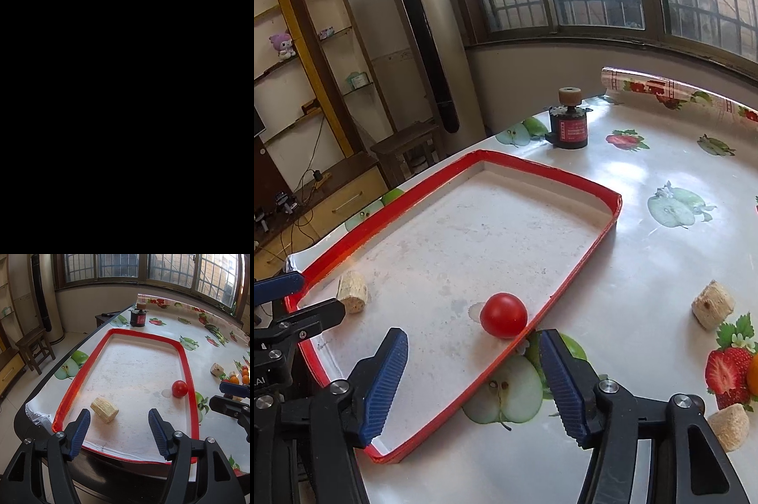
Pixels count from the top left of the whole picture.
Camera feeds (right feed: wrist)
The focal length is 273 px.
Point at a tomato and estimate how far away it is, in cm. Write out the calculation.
Position in the image: (504, 315)
Endpoints: (487, 299), (520, 333)
Span in the image = √((520 - 487)² + (333 - 299)²) = 47 px
Physical span ≈ 3.3 cm
Depth = focal length × physical span / span in the image = 273 × 3.3 / 47 = 19.2 cm
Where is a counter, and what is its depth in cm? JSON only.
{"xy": [662, 269], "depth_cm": 19.9}
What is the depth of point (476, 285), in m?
0.233
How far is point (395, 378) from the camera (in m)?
0.100
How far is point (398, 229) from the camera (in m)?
0.307
